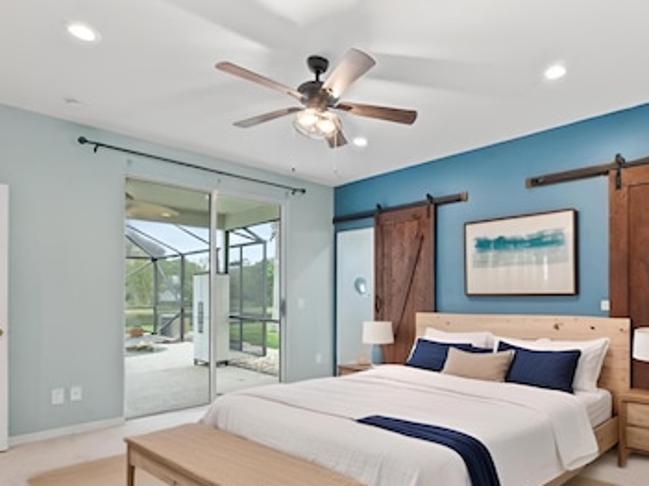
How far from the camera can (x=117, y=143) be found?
16.7 ft

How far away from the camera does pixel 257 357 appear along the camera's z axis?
631 cm

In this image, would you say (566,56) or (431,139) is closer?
(566,56)

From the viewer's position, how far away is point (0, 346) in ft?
13.8

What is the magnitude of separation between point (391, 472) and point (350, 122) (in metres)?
3.23

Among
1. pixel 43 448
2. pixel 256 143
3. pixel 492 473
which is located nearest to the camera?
pixel 492 473

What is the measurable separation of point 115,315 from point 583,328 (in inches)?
171

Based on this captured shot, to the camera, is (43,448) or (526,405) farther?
(43,448)

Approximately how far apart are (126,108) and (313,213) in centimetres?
273

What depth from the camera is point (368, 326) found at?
18.0ft

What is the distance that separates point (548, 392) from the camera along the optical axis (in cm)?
315

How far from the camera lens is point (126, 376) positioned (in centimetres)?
547

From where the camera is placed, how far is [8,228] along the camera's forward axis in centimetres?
437

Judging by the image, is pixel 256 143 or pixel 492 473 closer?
pixel 492 473

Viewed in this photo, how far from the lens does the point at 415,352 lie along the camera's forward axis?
4.54m

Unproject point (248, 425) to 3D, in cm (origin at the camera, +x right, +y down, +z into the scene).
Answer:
(-44, 112, 288)

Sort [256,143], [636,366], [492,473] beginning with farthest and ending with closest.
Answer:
[256,143]
[636,366]
[492,473]

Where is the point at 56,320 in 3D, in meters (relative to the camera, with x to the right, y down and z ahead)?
(-2.34, 0.73, 4.58)

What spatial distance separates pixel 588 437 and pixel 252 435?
7.14 feet

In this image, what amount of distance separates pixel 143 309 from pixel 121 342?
544mm

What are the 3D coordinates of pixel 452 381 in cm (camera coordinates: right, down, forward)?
(103, 111, 364)

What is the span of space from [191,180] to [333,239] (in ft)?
6.77

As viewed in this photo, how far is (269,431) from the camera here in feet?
8.93
